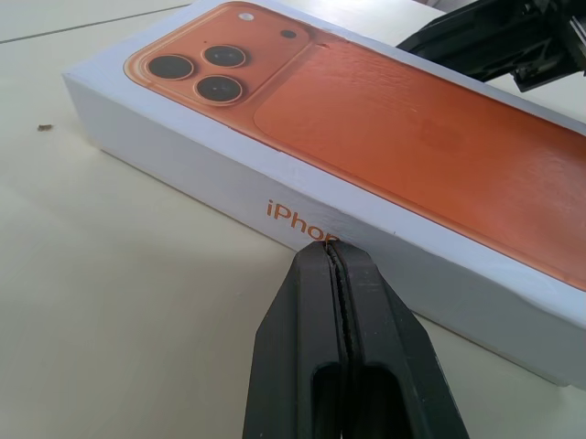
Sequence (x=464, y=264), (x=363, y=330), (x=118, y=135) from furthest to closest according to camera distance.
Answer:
(x=118, y=135) > (x=464, y=264) > (x=363, y=330)

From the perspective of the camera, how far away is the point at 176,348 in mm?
87

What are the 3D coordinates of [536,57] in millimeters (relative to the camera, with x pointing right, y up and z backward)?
(100, 69, -148)

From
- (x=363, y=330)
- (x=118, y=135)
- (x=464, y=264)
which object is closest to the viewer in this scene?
(x=363, y=330)

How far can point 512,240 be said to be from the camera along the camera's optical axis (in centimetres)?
9.0

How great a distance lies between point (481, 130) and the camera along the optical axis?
11.9 cm

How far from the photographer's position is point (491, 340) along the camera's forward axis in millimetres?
100

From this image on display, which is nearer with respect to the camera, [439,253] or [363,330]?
[363,330]

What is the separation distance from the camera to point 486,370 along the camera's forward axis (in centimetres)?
10.3

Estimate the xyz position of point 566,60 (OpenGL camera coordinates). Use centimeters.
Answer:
(11.1, 6.6, -14.6)

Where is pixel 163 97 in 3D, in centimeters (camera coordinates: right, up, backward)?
(-3.7, 3.5, -10.0)

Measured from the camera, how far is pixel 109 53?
112mm

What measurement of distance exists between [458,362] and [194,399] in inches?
2.86

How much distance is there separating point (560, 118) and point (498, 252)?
80mm

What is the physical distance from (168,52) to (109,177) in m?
0.05

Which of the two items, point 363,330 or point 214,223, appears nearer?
point 363,330

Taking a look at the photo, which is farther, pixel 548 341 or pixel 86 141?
pixel 86 141

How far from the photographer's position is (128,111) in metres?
0.10

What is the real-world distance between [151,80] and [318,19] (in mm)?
79

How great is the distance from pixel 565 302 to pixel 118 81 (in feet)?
0.42

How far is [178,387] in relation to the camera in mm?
81

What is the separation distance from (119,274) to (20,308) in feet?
0.07

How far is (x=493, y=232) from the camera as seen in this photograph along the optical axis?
3.56 inches
